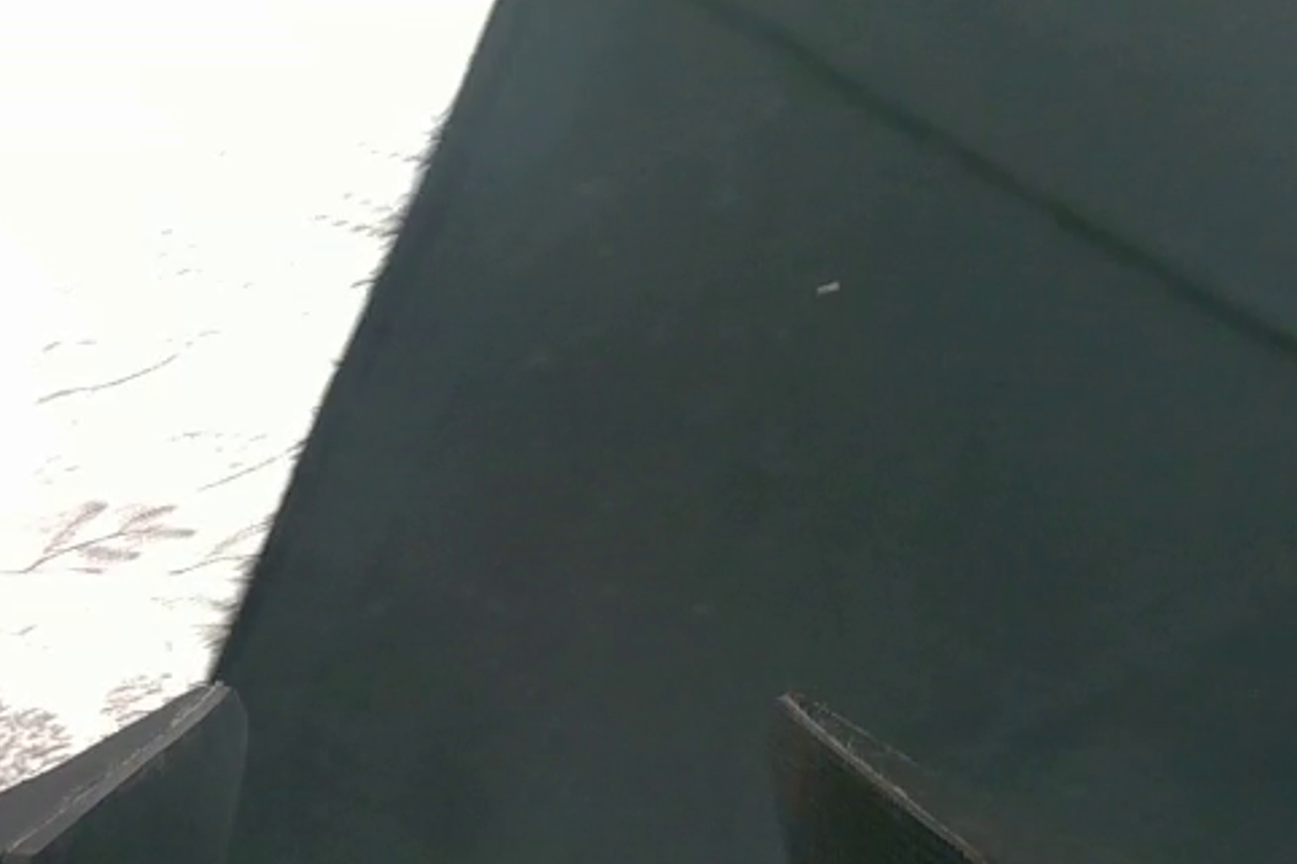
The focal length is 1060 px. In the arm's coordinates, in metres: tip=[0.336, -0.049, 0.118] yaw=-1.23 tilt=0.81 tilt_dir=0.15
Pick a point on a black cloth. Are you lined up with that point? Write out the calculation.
Black cloth: at (870, 327)
Spot straight below the gripper: (414, 628)
Error right in the picture: about 0.112 m
Error up in the picture: about 0.073 m
Picture right, in the arm's axes = (cos(yaw), sin(yaw)) = (cos(-1.23), sin(-1.23)) = (0.334, -0.942)
Picture up, in the arm's axes = (-sin(yaw), cos(yaw)) = (0.942, 0.334)
Move = error right * picture right + error up * picture up = 0.112 * (0.334, -0.942) + 0.073 * (0.942, 0.334) = (0.106, -0.081) m
Target = tip + move = (0.336, -0.049) + (0.106, -0.081) = (0.442, -0.130) m
Length of the move = sqrt(0.106^2 + (-0.081)^2) = 0.133 m
Lined up (within 0.02 m)? 0.133 >= 0.02, so no
